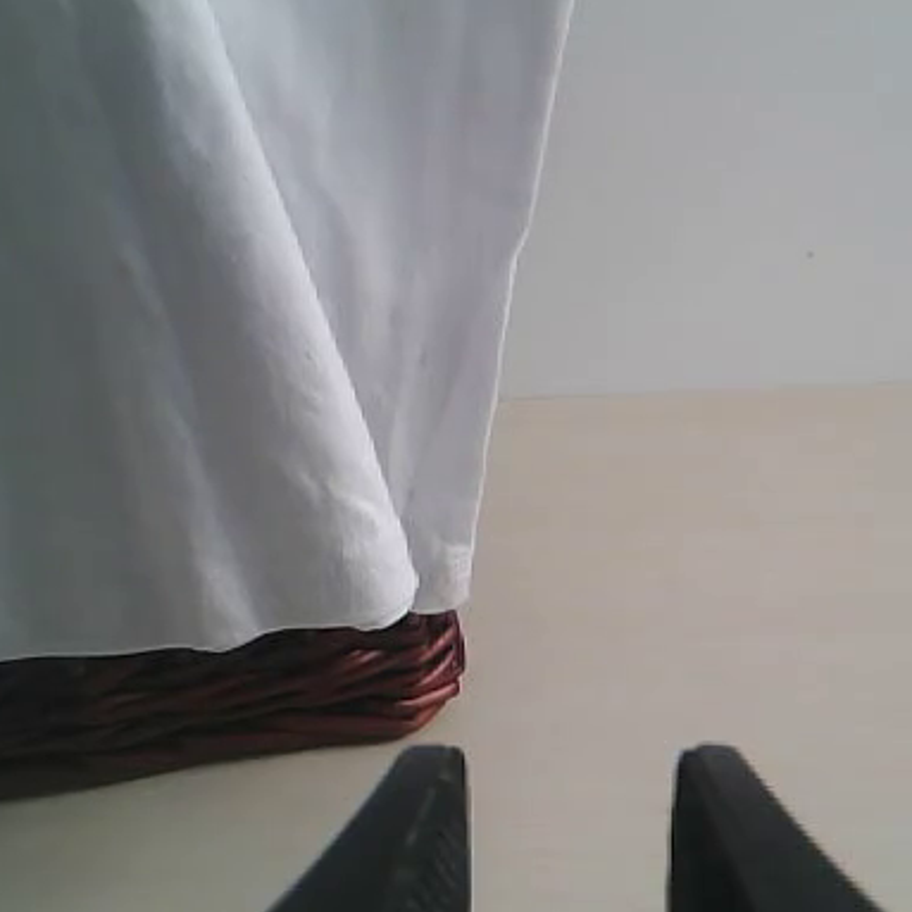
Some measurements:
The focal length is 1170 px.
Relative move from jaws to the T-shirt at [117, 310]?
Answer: Left: 103mm, then up: 17mm, then forward: 177mm.
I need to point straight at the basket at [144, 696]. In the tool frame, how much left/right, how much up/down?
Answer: Left: 144mm, then down: 135mm.
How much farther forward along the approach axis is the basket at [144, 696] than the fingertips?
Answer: 262mm.
